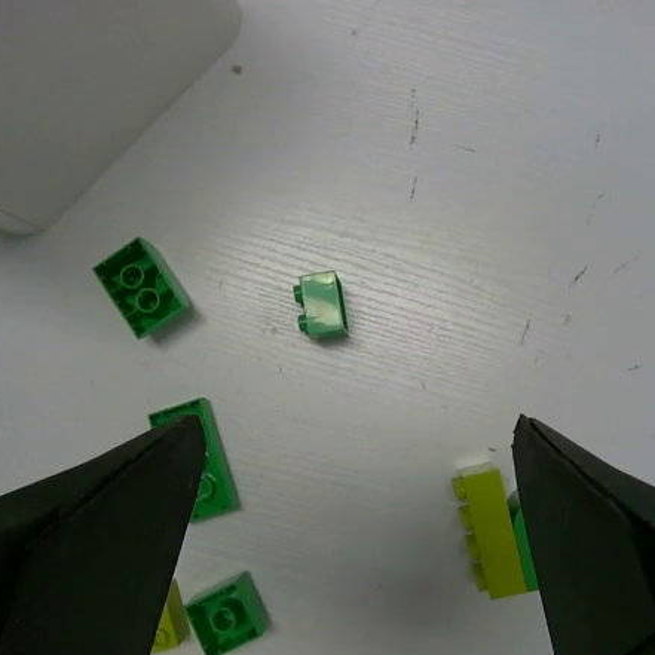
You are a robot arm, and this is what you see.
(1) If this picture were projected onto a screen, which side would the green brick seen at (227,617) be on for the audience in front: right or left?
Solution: Left
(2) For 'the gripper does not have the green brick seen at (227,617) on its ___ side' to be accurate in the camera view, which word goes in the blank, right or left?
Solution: Right
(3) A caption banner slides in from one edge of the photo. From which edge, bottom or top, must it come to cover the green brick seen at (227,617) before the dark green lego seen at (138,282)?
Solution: Bottom
